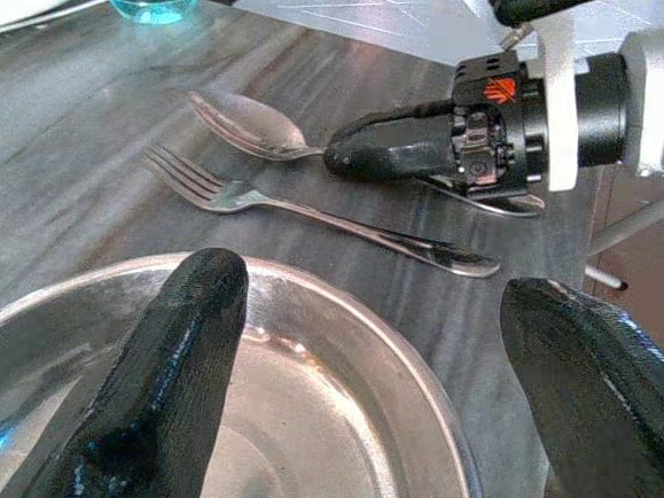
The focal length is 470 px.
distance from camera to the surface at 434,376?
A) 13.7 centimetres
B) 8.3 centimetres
A
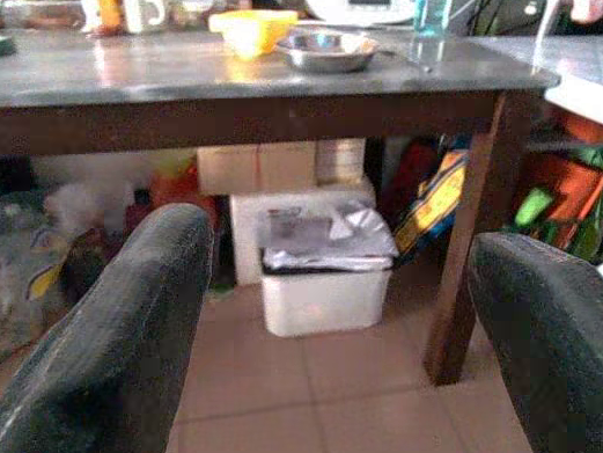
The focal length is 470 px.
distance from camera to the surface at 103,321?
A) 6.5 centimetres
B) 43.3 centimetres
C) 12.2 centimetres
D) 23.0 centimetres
A
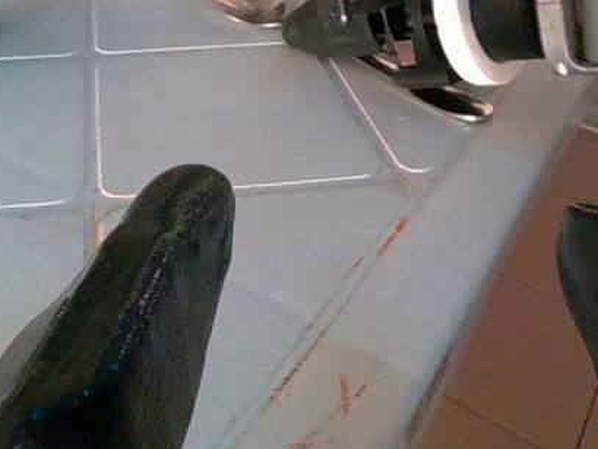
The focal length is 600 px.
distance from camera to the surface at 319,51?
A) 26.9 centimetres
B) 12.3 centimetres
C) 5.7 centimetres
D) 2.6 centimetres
A
